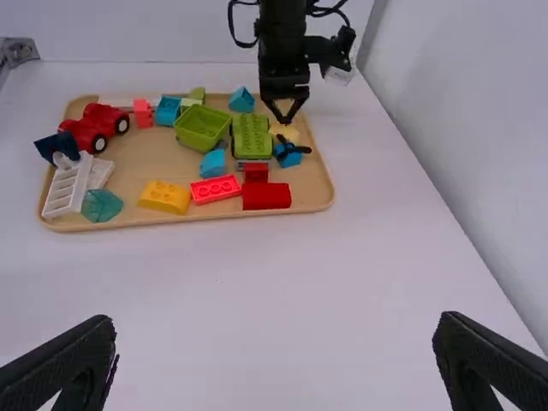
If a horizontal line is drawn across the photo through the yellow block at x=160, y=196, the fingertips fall below it.
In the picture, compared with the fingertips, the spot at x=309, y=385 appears lower.
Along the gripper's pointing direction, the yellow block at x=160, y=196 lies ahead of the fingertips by 31cm.
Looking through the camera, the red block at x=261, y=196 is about 44cm away.
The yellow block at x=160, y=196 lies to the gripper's left.
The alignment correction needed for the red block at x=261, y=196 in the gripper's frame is 2cm left and 10cm down.
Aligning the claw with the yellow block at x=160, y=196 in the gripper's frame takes 14cm left and 10cm down.
